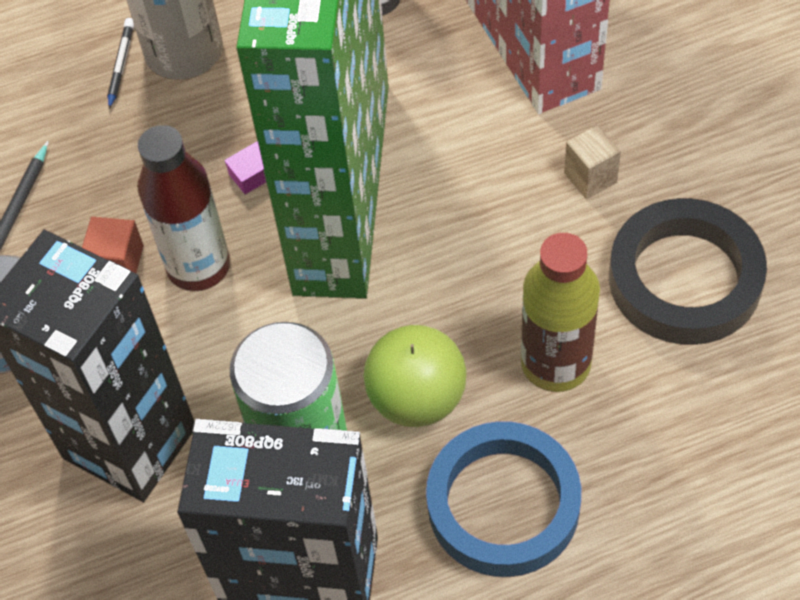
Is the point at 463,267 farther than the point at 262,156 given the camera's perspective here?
Yes

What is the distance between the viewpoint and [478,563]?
97.7 centimetres

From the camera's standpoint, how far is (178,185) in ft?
3.339

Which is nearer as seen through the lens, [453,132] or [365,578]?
[365,578]

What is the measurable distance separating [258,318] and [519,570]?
273 mm

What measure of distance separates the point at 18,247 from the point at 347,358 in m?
0.275

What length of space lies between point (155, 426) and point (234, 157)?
25.5cm

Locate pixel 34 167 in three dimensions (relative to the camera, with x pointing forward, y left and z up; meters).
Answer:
(1.174, 0.286, 0.104)

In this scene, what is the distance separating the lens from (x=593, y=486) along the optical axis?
3.346ft

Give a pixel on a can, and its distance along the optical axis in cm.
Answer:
[287,378], 93.7 cm

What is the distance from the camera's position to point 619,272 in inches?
42.45

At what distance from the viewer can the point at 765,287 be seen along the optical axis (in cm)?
109.3

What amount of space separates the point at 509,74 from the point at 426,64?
0.223 ft

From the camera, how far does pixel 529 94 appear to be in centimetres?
118.6

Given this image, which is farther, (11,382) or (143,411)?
(11,382)

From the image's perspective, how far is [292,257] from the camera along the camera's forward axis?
106.4 cm

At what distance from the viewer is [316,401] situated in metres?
0.935

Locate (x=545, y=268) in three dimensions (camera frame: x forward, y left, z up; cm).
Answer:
(94.8, -9.2, 2.0)
